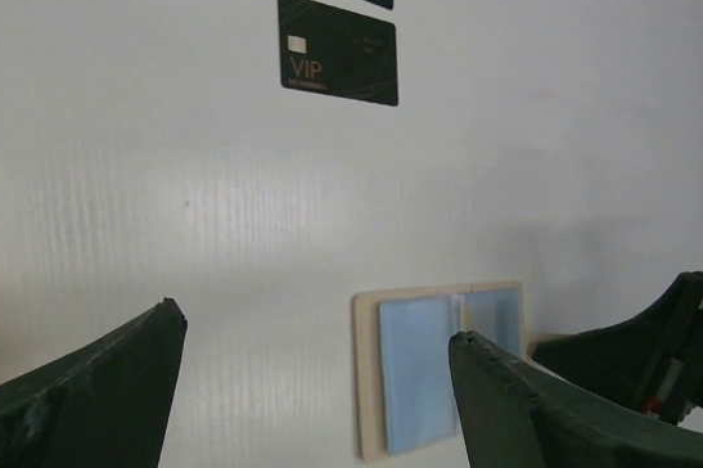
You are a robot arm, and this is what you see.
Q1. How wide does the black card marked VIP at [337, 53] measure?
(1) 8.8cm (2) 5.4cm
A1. (2) 5.4cm

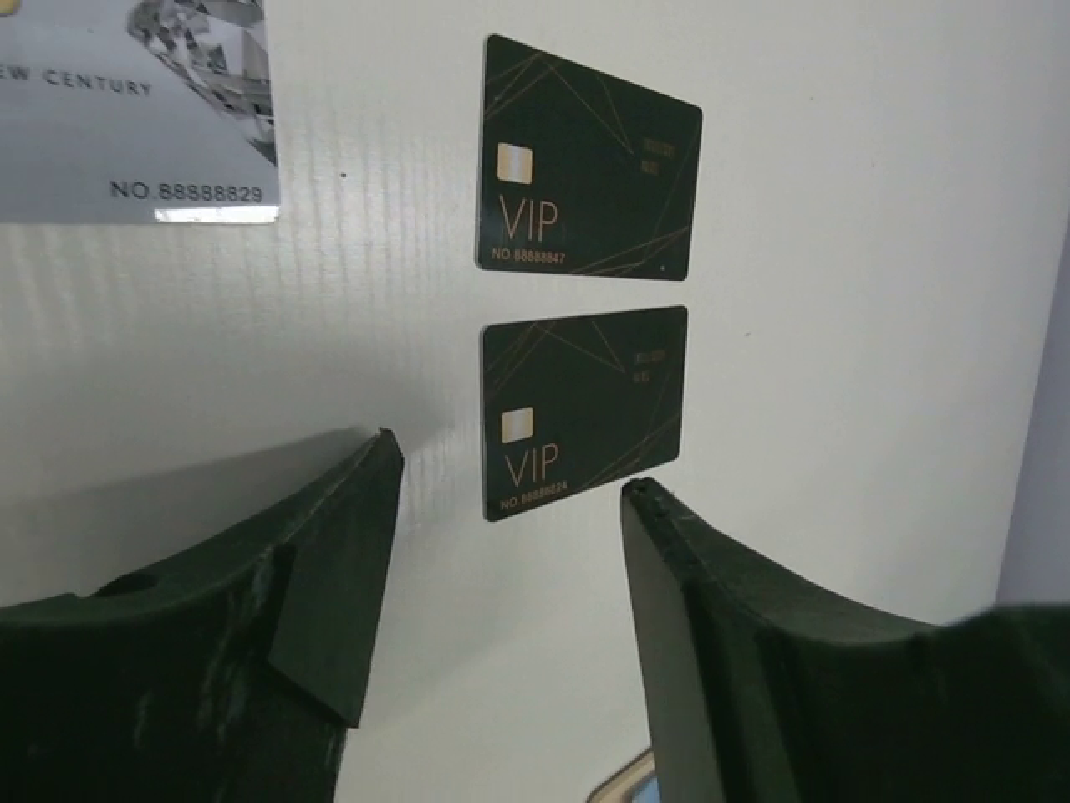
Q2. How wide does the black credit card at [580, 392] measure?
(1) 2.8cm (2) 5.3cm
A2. (2) 5.3cm

